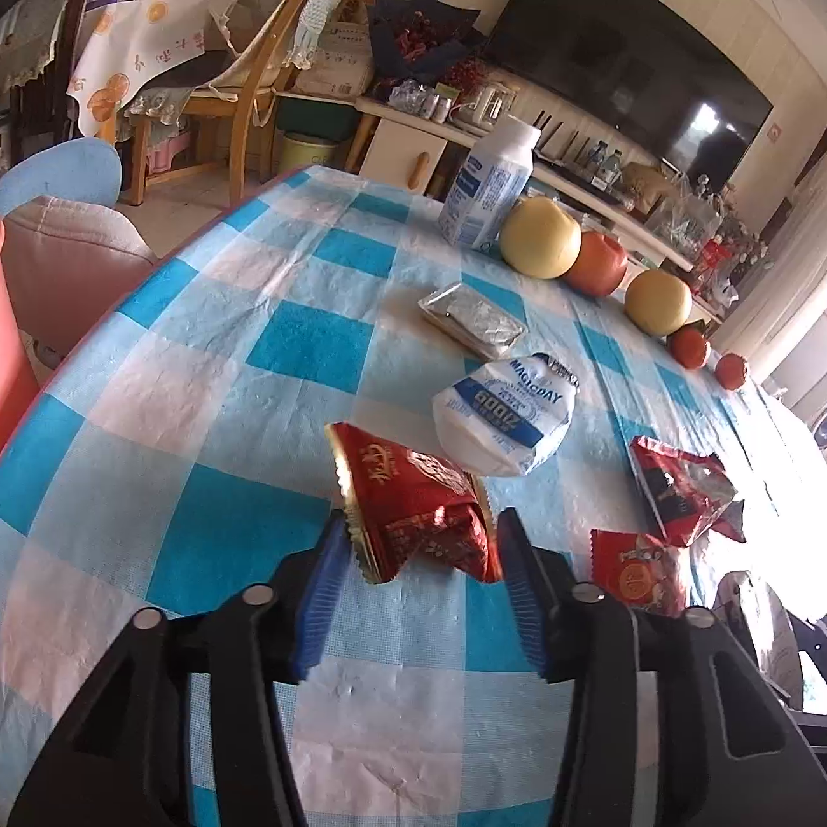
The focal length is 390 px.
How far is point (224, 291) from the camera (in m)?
0.190
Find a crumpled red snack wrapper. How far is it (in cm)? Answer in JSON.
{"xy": [406, 483], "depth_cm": 11.4}
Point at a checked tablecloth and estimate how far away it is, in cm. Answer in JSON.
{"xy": [222, 407], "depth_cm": 14.8}
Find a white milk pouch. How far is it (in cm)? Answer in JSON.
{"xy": [505, 416], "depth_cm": 17.7}
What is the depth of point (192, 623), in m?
0.064
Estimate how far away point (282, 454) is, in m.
0.146
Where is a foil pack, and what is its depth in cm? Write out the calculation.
Location: (470, 318)
Opposite edges: (432, 292), (511, 347)
Size in the image = sqrt((511 - 432)^2 + (347 - 292)^2) = 96 px
True size ≈ 6.2 cm
Depth = focal length * true size / size in the image = 390 * 6.2 / 96 = 25.2 cm
